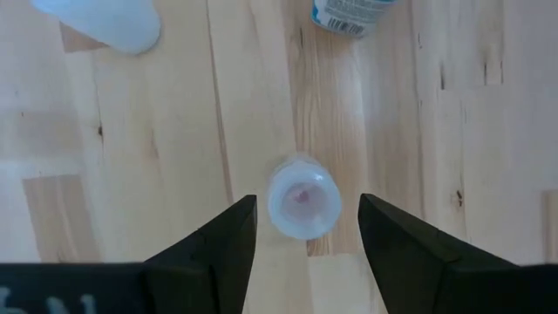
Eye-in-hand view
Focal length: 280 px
**Question:** To get the small translucent bottle located at (302, 196) to the labelled white bottle located at (353, 13), which way does it have to go in the frame: down or up?
**Answer:** up

**Question:** To open up space between the gripper and the labelled white bottle located at (353, 13), which way should the gripper move sideways?
**Answer:** left

**Question:** Is it true that advancing the gripper 40 mm would make its fingertips overshoot the labelled white bottle located at (353, 13)?
**Answer:** no

